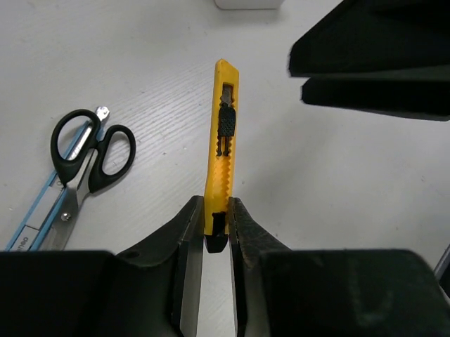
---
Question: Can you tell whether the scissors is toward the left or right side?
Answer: Left

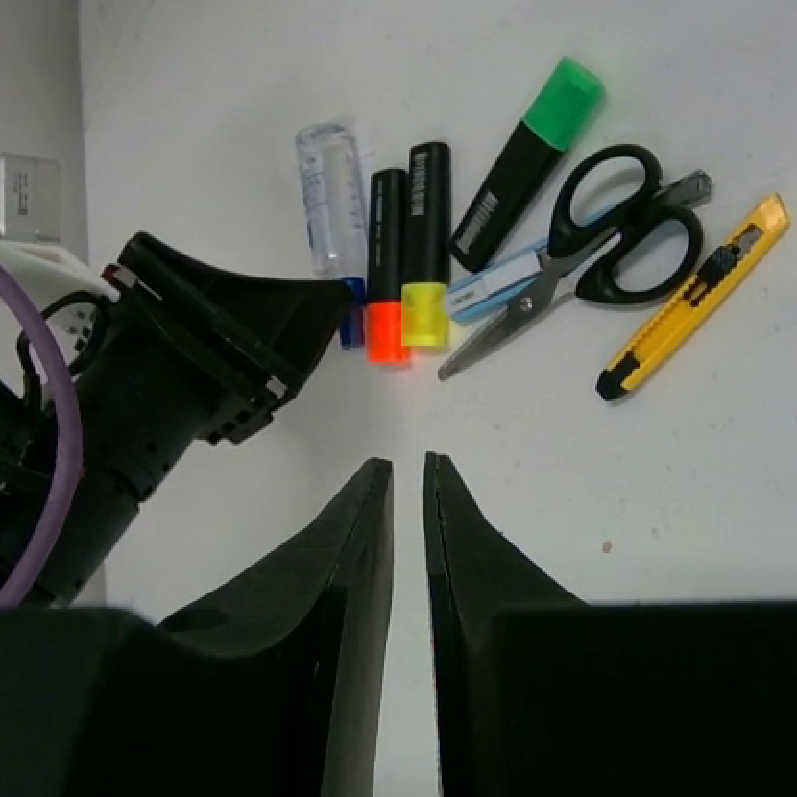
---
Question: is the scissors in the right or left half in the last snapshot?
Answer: Right

